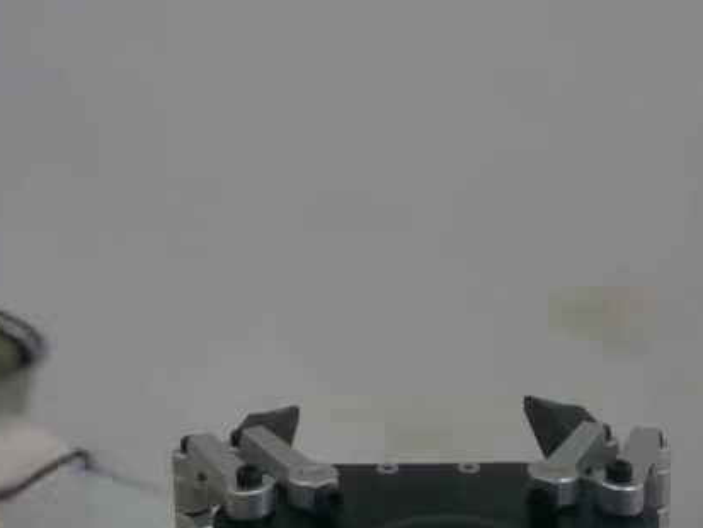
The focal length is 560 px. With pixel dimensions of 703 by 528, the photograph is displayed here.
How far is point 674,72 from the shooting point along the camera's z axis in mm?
527

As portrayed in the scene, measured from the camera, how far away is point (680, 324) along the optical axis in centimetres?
53.0

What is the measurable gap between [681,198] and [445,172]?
0.765ft

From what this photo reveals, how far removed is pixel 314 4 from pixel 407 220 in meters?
0.253

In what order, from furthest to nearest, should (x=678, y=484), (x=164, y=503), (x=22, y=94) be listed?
1. (x=22, y=94)
2. (x=164, y=503)
3. (x=678, y=484)

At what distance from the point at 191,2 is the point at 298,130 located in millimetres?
195

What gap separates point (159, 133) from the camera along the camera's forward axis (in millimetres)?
671

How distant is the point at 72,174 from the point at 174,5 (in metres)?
0.232

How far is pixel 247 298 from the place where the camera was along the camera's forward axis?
0.635 metres

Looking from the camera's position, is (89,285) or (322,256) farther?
(89,285)

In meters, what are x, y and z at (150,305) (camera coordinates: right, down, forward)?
(-0.234, 0.049, 0.672)

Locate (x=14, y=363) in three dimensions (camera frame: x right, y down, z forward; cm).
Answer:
(-24.1, 7.2, 41.4)

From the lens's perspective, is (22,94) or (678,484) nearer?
(678,484)

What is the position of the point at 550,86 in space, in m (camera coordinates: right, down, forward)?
(0.199, -0.177, 0.552)

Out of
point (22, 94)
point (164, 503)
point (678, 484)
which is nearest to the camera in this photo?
point (678, 484)

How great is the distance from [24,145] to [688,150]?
0.747m

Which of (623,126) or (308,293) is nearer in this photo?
(623,126)

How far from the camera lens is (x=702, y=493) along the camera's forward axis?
52.9cm

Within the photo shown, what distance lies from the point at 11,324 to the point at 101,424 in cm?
28.1

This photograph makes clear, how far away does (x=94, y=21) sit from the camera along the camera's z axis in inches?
27.01

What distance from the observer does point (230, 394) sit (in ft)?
2.081

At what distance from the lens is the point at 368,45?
1.955 ft

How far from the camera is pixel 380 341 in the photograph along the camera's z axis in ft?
1.958
